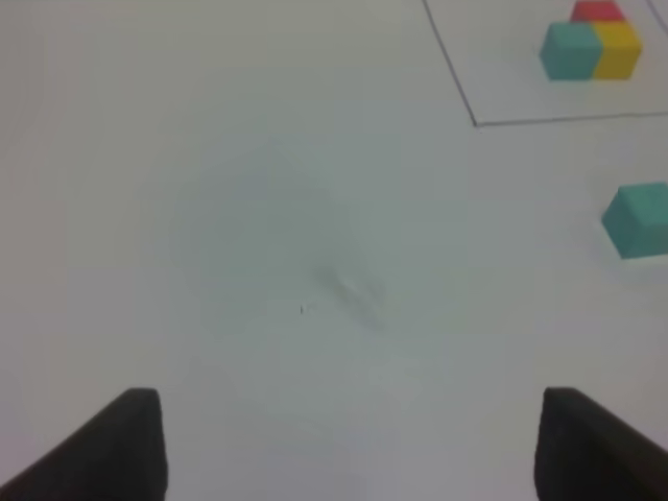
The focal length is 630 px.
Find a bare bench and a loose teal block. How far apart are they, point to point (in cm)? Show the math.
Bare bench: at (262, 209), depth ≈ 49.3 cm
Loose teal block: at (639, 219), depth ≈ 45.4 cm
Difference across the image ≈ 27.2 cm
Depth difference = 49.3 - 45.4 = 3.9 cm
Distance = √(difference across the image² + depth difference²) = √(27.2² + 3.9²) = 27.5 cm
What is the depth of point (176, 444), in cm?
37.6
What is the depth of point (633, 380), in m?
0.413
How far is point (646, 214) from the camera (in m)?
0.456
